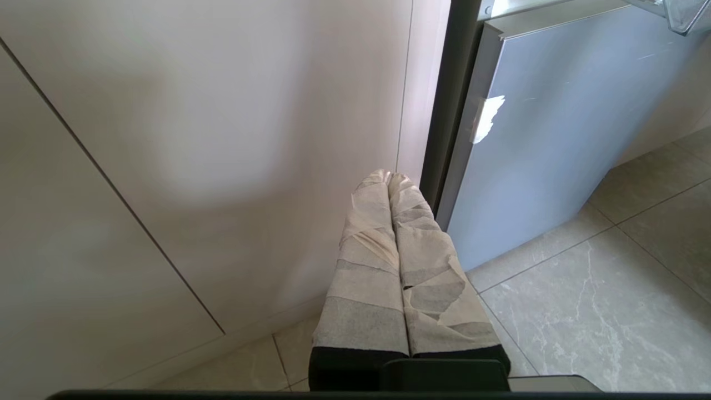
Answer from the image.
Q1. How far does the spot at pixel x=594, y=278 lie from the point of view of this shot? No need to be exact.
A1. Roughly 1132 millimetres

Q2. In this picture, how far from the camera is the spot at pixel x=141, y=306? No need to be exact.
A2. Roughly 741 millimetres

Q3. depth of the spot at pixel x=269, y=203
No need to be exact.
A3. Roughly 674 millimetres

